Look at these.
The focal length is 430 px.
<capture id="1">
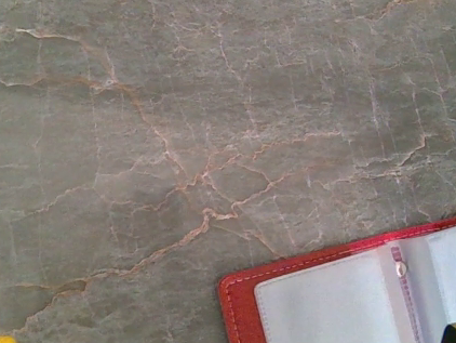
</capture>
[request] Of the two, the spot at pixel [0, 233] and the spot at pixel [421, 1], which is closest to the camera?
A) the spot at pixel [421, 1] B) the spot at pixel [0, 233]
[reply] B
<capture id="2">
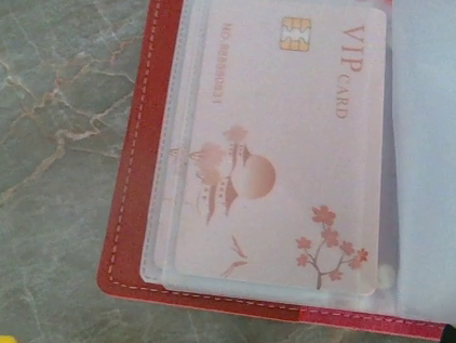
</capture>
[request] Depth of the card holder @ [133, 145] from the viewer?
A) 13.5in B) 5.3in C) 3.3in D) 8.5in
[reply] B
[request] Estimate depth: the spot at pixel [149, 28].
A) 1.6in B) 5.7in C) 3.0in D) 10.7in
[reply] B
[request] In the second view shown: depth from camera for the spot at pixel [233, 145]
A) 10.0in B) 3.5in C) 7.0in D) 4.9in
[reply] D
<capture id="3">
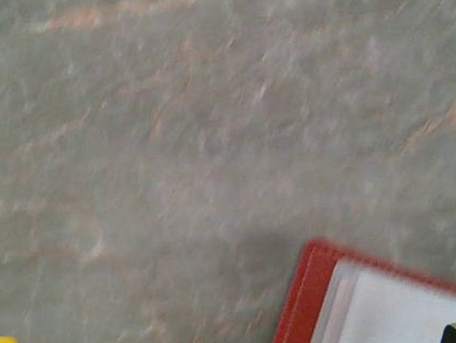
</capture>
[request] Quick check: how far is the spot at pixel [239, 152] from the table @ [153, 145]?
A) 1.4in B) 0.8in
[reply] A
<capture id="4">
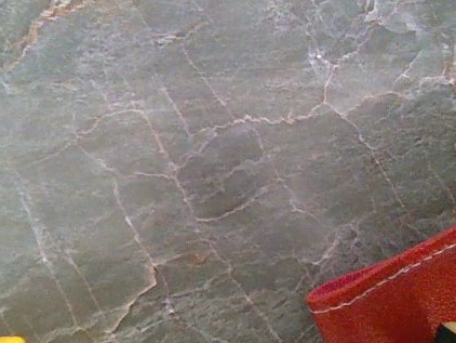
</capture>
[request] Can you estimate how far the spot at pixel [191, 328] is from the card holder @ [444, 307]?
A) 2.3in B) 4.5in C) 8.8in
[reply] A
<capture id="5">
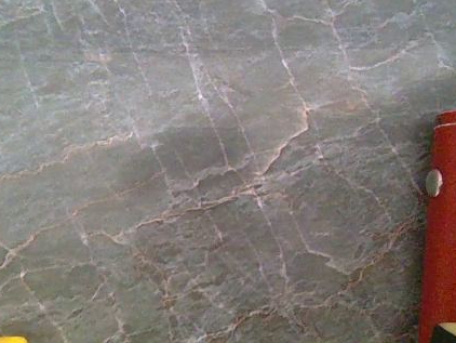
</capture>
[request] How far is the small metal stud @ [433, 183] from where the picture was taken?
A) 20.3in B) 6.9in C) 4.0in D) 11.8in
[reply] C
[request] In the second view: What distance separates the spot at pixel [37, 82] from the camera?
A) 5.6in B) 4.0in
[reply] A
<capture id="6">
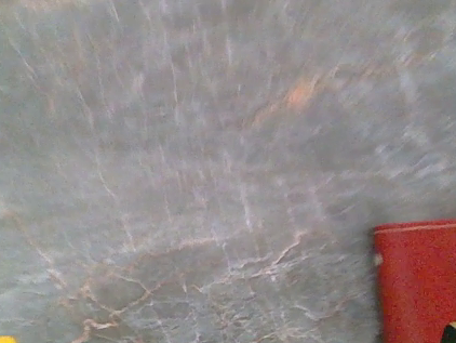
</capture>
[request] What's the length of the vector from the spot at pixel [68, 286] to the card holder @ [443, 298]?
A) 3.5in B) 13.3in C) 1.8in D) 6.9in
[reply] D
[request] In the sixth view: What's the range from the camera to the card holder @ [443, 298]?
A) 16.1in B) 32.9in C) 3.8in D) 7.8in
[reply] D
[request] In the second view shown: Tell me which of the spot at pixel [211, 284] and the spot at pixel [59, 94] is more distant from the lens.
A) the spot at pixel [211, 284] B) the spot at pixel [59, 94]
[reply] B
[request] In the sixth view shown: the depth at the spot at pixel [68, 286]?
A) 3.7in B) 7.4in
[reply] B
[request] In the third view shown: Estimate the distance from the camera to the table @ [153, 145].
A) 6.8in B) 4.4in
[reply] A
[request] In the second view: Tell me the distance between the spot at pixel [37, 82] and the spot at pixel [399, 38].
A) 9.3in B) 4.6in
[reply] B
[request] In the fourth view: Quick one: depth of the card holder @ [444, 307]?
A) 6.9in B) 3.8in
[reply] B
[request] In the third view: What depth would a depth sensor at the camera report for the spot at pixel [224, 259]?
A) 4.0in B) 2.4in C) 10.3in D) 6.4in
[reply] D
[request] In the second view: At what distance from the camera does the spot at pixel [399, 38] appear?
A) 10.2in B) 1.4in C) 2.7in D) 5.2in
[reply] D
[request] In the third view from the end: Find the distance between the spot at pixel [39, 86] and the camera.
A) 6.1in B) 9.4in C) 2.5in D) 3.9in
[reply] D
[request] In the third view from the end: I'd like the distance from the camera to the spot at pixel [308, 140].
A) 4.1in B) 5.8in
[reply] A
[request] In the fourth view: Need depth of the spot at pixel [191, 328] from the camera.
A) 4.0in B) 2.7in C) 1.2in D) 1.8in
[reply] A
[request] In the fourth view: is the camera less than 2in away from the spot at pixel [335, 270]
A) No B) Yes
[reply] A
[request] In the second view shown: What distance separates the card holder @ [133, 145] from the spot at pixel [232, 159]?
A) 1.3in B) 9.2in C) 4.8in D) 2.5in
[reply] A
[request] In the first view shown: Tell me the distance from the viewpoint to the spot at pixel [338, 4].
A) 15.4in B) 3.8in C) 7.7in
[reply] C
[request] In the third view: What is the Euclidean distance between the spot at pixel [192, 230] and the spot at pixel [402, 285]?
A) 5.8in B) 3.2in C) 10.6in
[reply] B
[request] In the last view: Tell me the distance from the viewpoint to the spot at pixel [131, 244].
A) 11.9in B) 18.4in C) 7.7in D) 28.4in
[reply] C
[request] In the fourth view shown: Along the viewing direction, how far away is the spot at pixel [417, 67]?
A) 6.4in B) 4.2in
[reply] B
